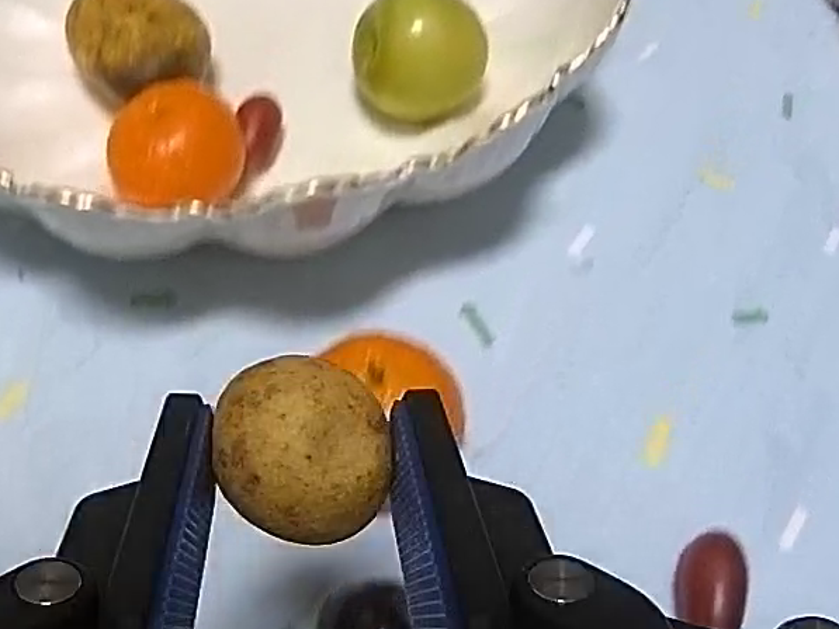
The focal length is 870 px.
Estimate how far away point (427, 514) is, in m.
0.088
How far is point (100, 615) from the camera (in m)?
0.072
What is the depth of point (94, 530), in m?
0.086
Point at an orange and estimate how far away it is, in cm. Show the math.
Position in the image: (412, 368)
Opposite edges: (325, 347), (464, 400)
Size in pixels = √((464 - 325)² + (400 - 347)²) = 149 px
Actual size ≈ 3.8 cm
Depth = focal length · actual size / size in pixels = 870 · 3.8 / 149 = 22.2 cm
